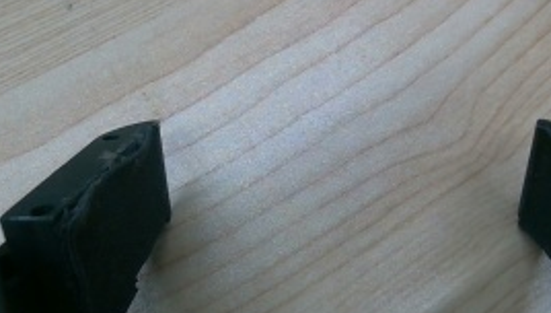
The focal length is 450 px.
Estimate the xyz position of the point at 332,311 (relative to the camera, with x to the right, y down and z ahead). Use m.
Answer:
(0.012, 0.032, 0.091)

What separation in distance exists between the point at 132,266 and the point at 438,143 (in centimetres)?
7.2

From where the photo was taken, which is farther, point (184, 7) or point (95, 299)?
point (184, 7)

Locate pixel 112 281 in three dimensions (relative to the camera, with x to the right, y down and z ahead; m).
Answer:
(-0.025, 0.019, 0.071)

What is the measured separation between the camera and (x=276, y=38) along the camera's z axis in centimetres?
12.1

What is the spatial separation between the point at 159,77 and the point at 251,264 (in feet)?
0.179

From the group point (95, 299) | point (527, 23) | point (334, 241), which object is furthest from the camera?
point (527, 23)

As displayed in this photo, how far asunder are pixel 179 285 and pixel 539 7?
4.70 inches

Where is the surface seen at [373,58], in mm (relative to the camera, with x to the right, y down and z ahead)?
(26, -26, 116)

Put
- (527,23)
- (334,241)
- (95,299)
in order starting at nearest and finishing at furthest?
(95,299), (334,241), (527,23)

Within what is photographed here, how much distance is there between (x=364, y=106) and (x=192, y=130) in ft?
0.140

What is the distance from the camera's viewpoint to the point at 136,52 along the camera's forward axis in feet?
0.399

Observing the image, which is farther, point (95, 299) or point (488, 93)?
point (488, 93)

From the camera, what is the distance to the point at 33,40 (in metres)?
0.126

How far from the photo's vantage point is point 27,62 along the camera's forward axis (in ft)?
0.402

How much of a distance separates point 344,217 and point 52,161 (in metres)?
0.070

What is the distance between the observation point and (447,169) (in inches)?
4.00

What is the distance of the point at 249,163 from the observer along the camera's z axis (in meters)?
0.106

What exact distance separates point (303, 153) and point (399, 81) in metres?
0.032

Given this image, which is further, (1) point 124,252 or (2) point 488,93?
(2) point 488,93

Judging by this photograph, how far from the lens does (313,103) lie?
111 millimetres

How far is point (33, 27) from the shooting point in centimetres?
12.7

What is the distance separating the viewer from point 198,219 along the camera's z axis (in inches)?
3.98
